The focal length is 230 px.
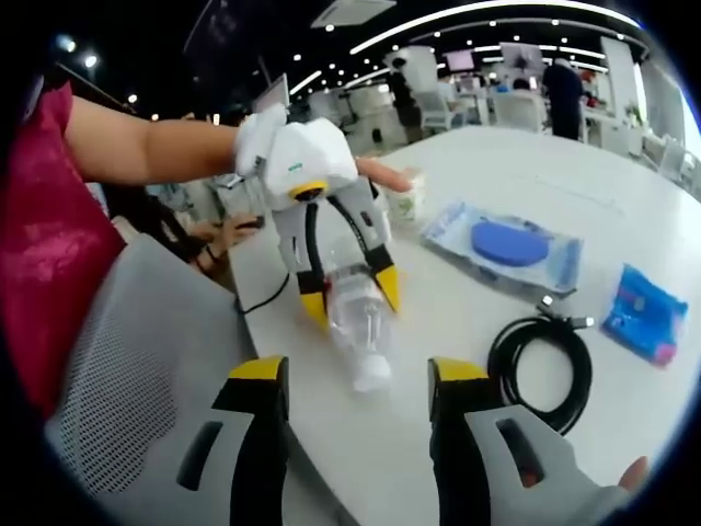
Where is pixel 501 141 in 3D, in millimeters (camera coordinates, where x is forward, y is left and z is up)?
(629, -513, 413)

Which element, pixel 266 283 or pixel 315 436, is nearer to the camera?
pixel 315 436

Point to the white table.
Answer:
(613,186)

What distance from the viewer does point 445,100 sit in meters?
2.286

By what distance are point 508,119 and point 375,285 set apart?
2.508m

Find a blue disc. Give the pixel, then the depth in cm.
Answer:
(509,247), 23.4 cm

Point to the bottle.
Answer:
(362,334)

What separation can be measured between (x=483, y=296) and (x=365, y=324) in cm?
13.0

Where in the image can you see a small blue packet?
(646, 312)

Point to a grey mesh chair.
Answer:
(131, 362)

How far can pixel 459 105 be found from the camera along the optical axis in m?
2.497

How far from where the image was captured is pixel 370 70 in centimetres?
391.4

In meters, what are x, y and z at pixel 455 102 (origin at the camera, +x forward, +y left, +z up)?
(2.415, -1.342, 2.111)

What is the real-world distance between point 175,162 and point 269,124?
0.185m

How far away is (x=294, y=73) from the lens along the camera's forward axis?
3.729m

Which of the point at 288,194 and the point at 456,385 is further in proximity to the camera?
the point at 288,194

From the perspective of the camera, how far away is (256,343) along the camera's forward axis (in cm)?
25.3

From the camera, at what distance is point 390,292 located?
210mm

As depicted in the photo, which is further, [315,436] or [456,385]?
[315,436]

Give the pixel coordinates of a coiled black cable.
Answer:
(542,367)

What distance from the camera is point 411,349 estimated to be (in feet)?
0.645

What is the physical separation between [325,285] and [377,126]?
4.999 metres

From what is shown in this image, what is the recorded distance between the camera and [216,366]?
21.0 cm
